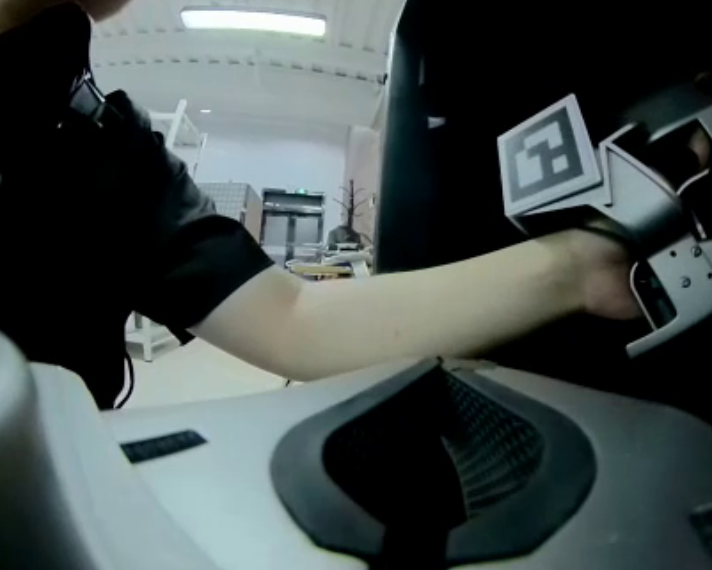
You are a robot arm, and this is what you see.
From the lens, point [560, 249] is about 0.13 metres away.
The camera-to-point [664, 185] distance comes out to 0.06 metres.
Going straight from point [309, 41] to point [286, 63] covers 0.39 metres.
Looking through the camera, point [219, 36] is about 1.89 metres away.
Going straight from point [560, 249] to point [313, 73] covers 3.19 metres.
